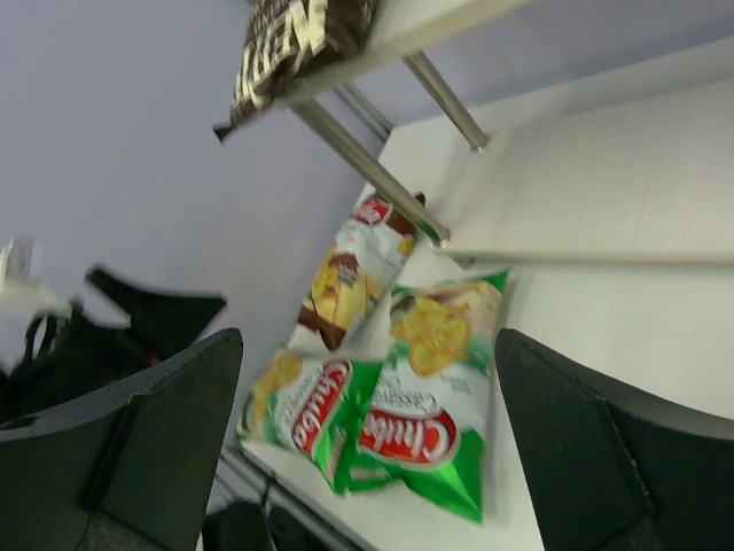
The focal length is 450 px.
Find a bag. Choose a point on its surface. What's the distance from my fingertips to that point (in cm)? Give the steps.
Where the fingertips would meet: at (366, 339), depth ≈ 14.9 cm
Bag: at (421, 439), depth ≈ 45.9 cm
Forward = object depth - fingertip depth = 45.9 - 14.9 = 31.0 cm
Right of the fingertips ≈ 5.3 cm
Down from the fingertips ≈ 14.3 cm
Distance = √(forward² + right² + down²) = √(31.0² + 5.3² + 14.3²) = 34.5 cm
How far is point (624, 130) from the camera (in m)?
0.49
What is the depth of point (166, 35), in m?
0.70
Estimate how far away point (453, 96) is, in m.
0.58
